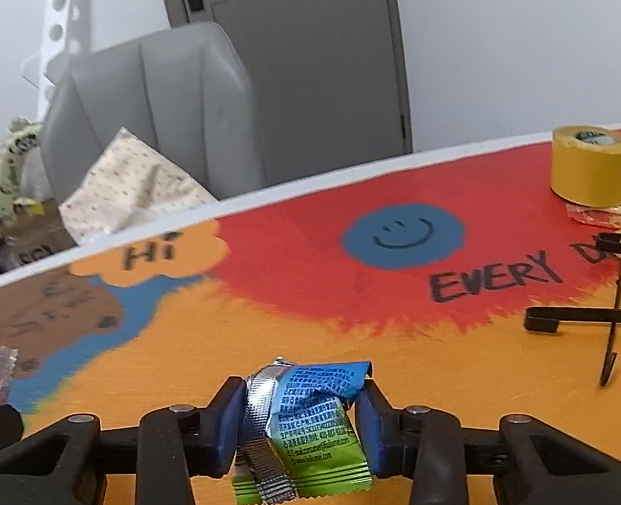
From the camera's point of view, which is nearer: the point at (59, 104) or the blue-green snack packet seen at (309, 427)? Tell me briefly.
It looks like the blue-green snack packet seen at (309, 427) is nearer.

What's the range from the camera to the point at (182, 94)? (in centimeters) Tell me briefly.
86.9 centimetres or so.

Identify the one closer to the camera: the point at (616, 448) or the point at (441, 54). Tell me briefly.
The point at (616, 448) is the nearer one.

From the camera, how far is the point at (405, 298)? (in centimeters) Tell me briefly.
Close to 28.8 centimetres.

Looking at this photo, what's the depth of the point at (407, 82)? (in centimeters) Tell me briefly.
179.0 centimetres from the camera.

